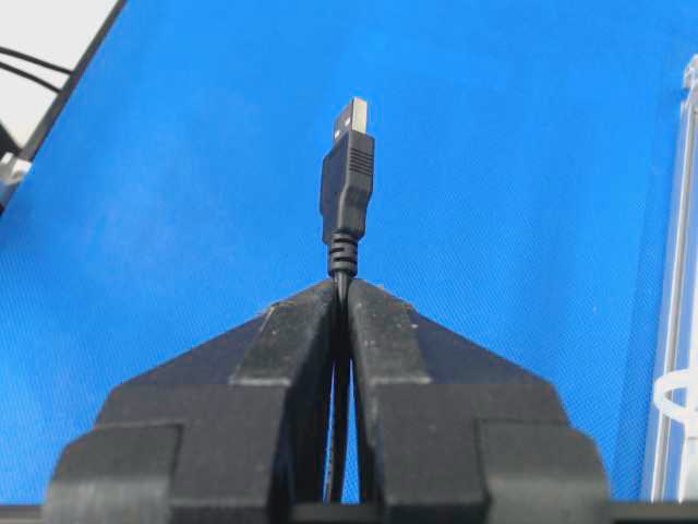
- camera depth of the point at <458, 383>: 8.1 centimetres
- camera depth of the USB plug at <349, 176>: 16.2 centimetres
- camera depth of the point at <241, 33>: 32.1 centimetres
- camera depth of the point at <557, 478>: 6.6 centimetres
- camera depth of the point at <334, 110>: 30.2 centimetres
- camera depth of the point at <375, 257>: 27.1 centimetres
